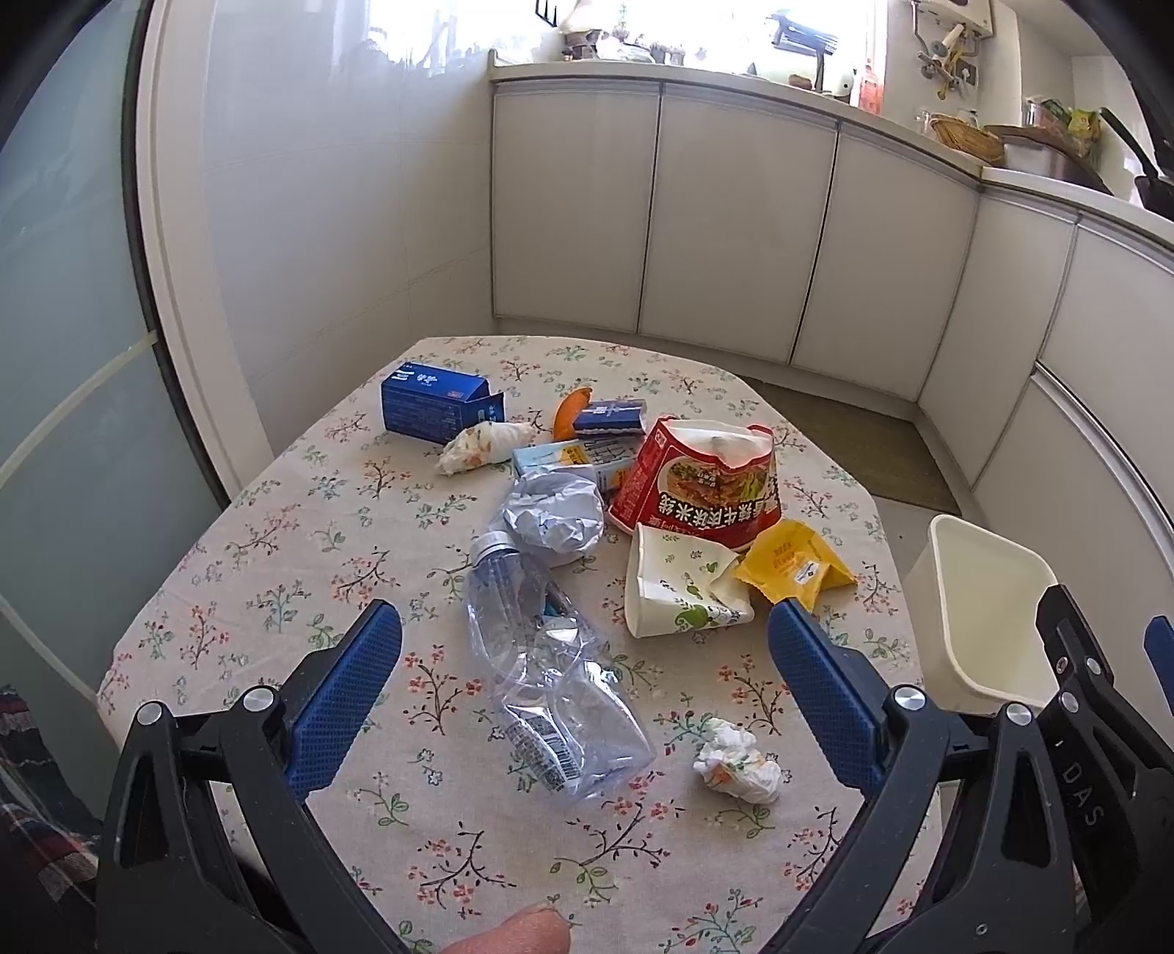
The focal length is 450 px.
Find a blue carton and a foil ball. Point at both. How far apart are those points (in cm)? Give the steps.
Blue carton: pixel (434, 401), depth ≈ 40.5 cm
Foil ball: pixel (555, 518), depth ≈ 28.9 cm
Gap in the image plane ≈ 15.8 cm
Depth gap = 40.5 − 28.9 = 11.6 cm
Distance = √(gap in the image plane² + depth gap²) = √(15.8² + 11.6²) = 19.6 cm
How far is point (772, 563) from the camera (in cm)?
30.3
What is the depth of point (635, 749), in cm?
19.6
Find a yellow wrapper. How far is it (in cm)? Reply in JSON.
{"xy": [797, 566], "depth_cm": 31.1}
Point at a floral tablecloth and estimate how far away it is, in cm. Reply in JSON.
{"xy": [279, 588], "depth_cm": 28.8}
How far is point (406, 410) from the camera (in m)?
0.423
